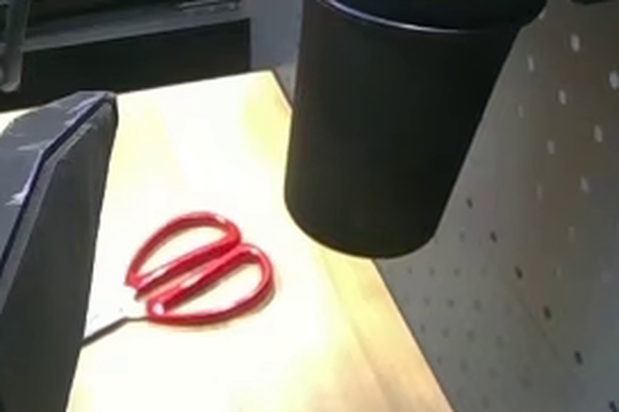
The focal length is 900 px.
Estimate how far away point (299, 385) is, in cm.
50.9
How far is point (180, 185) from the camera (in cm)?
64.5
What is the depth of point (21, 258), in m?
0.093
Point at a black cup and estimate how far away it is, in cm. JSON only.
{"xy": [381, 105], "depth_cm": 28.2}
